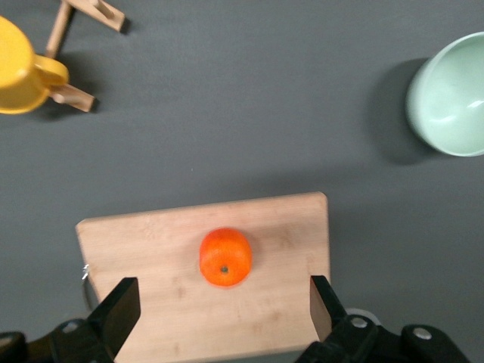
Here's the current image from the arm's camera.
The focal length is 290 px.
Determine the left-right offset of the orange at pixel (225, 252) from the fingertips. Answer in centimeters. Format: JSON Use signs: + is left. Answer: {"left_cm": 1.2}
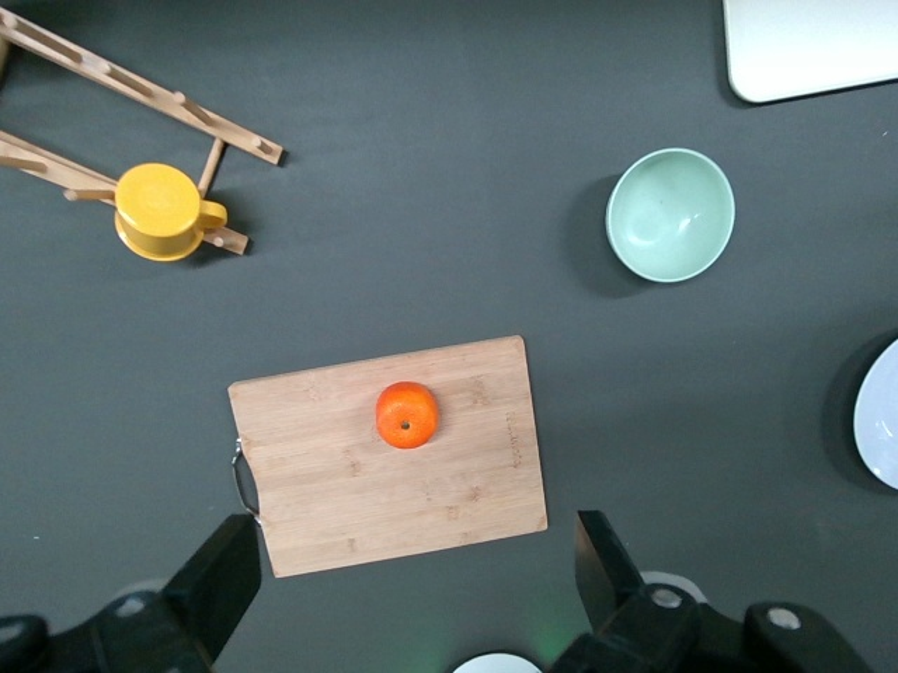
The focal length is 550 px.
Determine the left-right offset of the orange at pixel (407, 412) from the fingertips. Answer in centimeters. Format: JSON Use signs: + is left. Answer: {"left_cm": 3.8}
